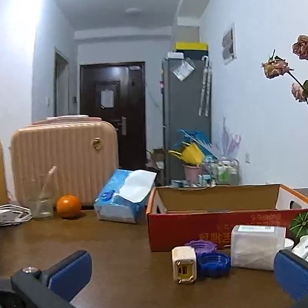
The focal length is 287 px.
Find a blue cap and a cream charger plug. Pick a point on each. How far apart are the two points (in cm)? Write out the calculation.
Blue cap: pixel (214, 264), depth ≈ 41.0 cm
Cream charger plug: pixel (184, 266), depth ≈ 39.2 cm
Difference across the image ≈ 4.4 cm
Depth difference = 41.0 − 39.2 = 1.8 cm
Total distance = √(difference across the image² + depth difference²) = √(4.4² + 1.8²) = 4.8 cm
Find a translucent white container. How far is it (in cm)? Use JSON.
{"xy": [256, 246], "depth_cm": 41.3}
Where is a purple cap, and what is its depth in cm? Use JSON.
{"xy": [202, 244], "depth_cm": 47.6}
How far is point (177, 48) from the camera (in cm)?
331.0
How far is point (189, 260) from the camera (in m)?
0.387
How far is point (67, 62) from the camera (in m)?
3.927
